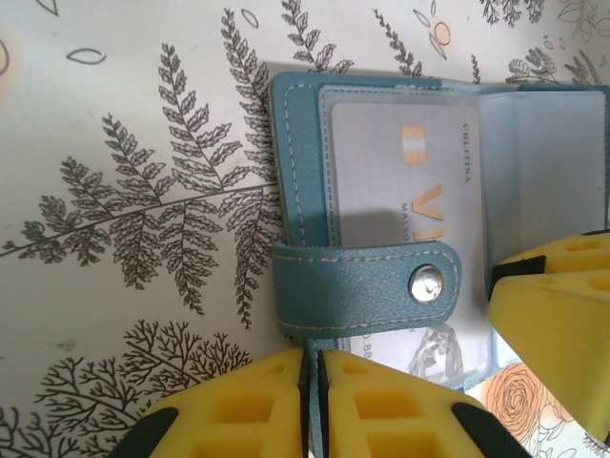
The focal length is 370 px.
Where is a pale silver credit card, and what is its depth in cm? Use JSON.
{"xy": [405, 166], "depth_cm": 10.6}
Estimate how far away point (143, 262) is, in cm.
8.2
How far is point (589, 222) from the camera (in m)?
0.149
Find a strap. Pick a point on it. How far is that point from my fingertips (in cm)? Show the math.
Where the fingertips would meet: pixel (315, 365), depth ≈ 9.4 cm
Strap: pixel (335, 293), depth ≈ 8.6 cm
Forward = object depth - fingertip depth = 8.6 - 9.4 = -0.8 cm
Right of the fingertips ≈ 0.5 cm
Down from the fingertips ≈ -2.0 cm
Straight-line distance = √(forward² + right² + down²) = √((-0.8)² + 0.5² + (-2.0)²) = 2.2 cm
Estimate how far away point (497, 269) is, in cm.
12.3
